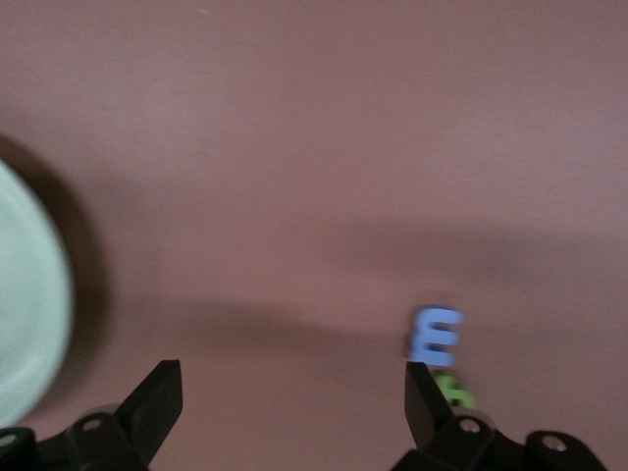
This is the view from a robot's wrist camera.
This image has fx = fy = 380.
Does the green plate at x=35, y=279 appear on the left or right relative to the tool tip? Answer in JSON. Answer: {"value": "left"}
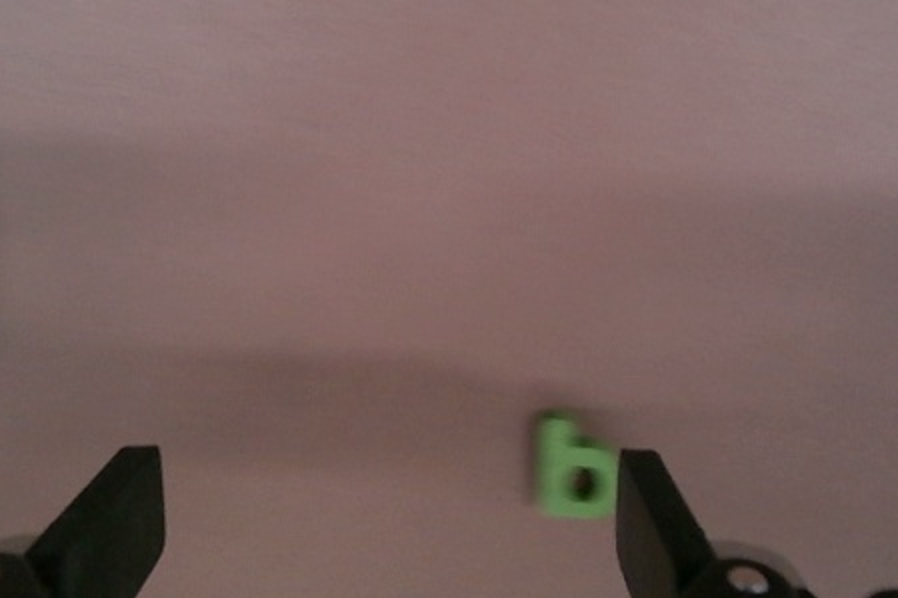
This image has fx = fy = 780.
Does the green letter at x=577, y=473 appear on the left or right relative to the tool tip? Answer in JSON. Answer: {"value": "right"}
